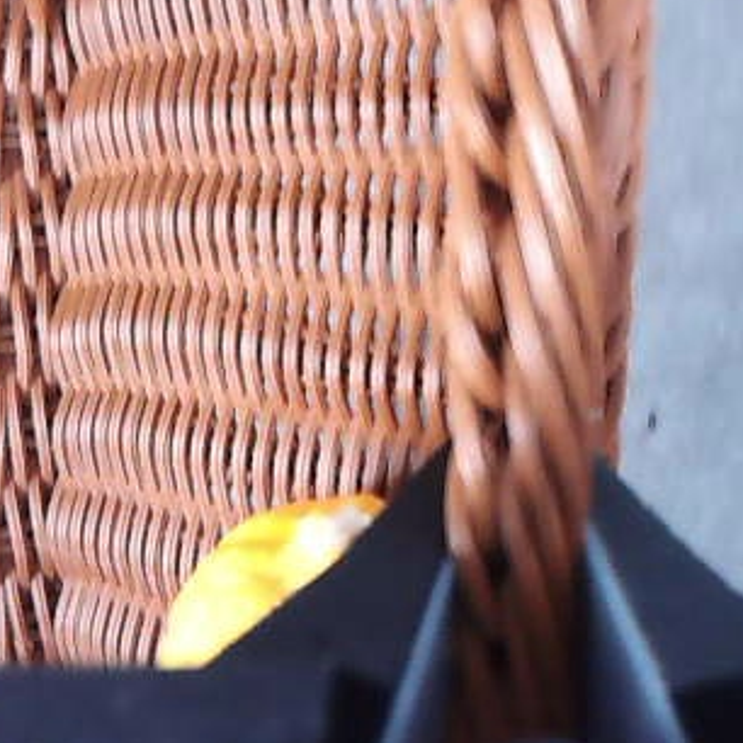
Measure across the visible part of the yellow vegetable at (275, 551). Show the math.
Physical size ≈ 3.7 cm
Opposite edges: (158, 644), (347, 496)
Size in the image = √((347 − 158)² + (644 − 496)²) = 240 px
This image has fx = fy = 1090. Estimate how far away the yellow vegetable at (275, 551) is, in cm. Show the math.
Depth = focal length × physical size ÷ size in the image = 1090 × 3.7 ÷ 240 = 16.8 cm
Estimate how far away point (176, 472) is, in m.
0.22
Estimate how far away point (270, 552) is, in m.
0.17
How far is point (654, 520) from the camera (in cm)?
10.6
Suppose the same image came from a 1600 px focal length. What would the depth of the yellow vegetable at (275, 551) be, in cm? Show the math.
Depth = focal length × physical size ÷ size in the image = 1600 × 3.7 ÷ 240 = 24.7 cm
